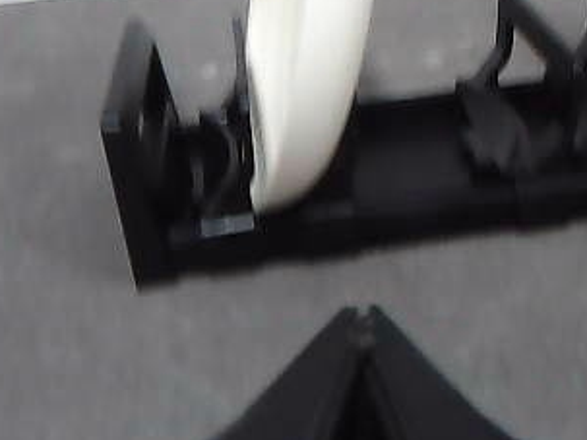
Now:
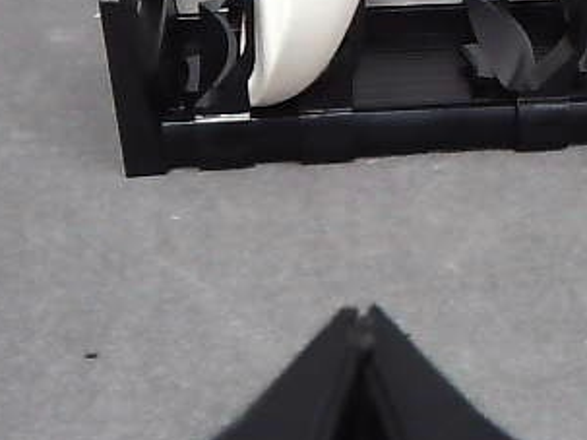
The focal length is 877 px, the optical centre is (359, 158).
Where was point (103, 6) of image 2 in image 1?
[106, 128]
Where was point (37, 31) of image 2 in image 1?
[46, 151]
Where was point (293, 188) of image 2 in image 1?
[302, 289]
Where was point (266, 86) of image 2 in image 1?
[268, 189]
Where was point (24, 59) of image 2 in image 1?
[34, 179]
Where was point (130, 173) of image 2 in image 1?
[141, 287]
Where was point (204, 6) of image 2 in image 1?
[204, 115]
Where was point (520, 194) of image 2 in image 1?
[526, 277]
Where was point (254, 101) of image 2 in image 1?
[257, 205]
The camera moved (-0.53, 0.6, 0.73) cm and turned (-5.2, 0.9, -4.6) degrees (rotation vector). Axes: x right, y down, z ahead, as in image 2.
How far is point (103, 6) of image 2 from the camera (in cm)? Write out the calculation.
In image 1: (106, 128)
Lens distortion: small
Corrected for the turn = (106, 128) rotated by (5.2, -0.9, 4.6) degrees = (95, 26)
Disparity in y = 26 - 6 = 20 px
Pixels from centre = 26 - 158 = -132 px
Depth = (focal length * move down - pixels from centre * move ahead) / disparity = (877 * 0.6 - (-132) * 0.73) / 20 = (526.2 - (-96.36)) / 20 = 622.56 / 20 = 31.1 cm
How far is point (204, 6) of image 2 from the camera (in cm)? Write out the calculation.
In image 1: (204, 115)
Lens distortion: small
Corrected for the turn = (204, 115) rotated by (5.2, -0.9, 4.6) degrees = (195, 21)
Disparity in y = 21 - 6 = 15 px
Pixels from centre = 21 - 158 = -137 px
Depth = (focal length * move down - pixels from centre * move ahead) / disparity = (877 * 0.6 - (-137) * 0.73) / 15 = (526.2 - (-100.01)) / 15 = 626.21 / 15 = 41.7 cm
